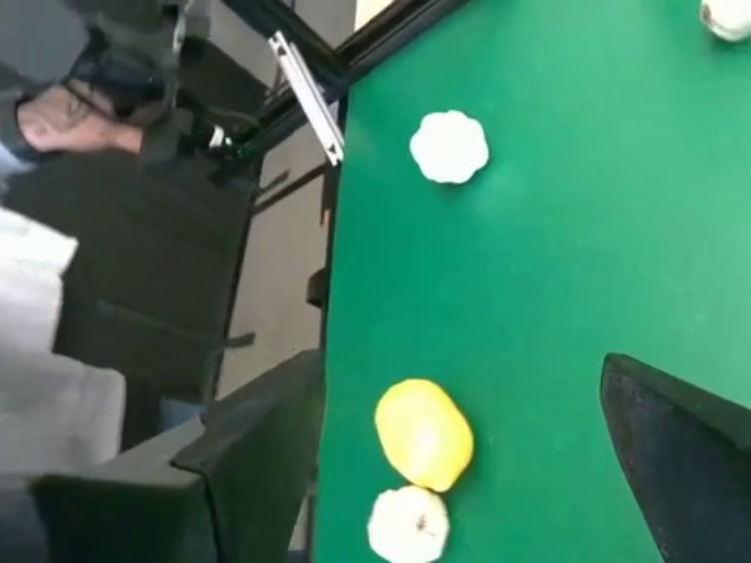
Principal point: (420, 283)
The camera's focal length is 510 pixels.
With axes x right, y up, z backward, give the vector in inches that goes from the camera to the lemon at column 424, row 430.
Answer:
(0.1, -3.3, -11.7)
Locate the white garlic bulb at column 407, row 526 in 3D relative to the camera. Output x, y, z in inches, where the axes are x right, y up, z backward.
Answer:
(-0.3, -5.4, -11.4)
